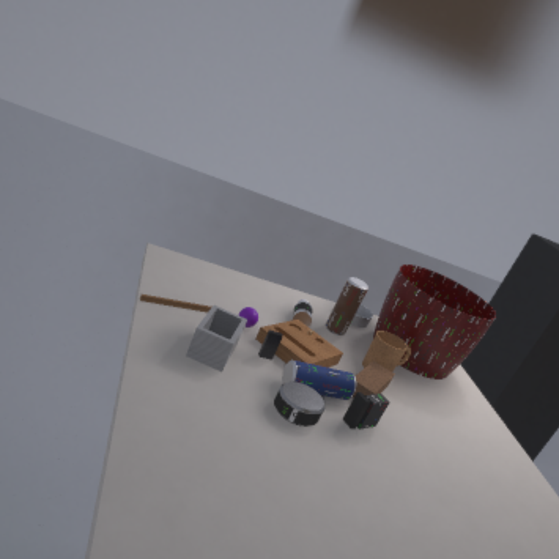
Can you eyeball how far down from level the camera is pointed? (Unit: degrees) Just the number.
20
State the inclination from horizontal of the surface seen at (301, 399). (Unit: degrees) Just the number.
2
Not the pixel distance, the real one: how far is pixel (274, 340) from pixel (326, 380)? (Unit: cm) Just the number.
13.0
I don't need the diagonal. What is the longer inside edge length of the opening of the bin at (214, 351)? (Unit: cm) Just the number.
9.5
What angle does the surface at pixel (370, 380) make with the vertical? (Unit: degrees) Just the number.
89
